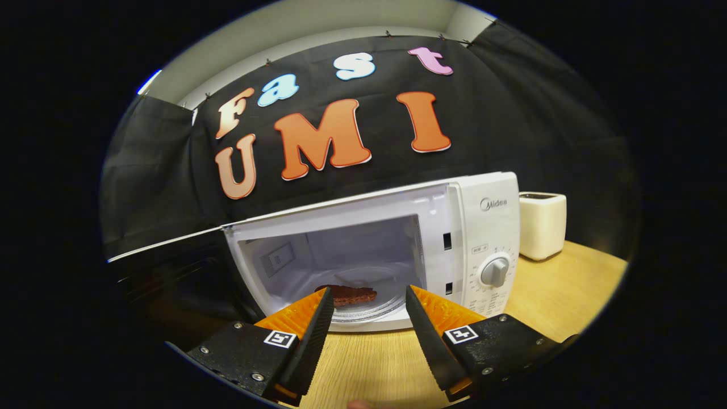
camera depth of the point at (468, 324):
6.7 centimeters
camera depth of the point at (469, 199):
15.5 centimeters
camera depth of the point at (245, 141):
61.6 centimeters
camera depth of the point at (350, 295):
29.6 centimeters
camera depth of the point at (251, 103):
59.9 centimeters
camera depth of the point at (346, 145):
59.5 centimeters
